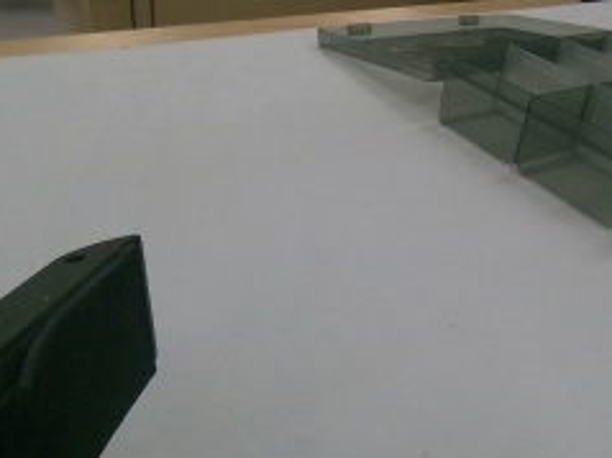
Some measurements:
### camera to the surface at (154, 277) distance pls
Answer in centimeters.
About 20.6 cm

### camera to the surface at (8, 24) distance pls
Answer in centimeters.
About 258.7 cm

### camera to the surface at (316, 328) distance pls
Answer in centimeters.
About 18.7 cm

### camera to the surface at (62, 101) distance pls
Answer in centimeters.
About 32.3 cm

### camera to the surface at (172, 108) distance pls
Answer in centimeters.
About 32.3 cm

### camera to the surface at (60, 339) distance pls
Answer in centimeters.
About 6.9 cm

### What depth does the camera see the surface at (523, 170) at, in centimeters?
About 27.6 cm

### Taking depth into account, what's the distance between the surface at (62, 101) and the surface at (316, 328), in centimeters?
About 21.9 cm

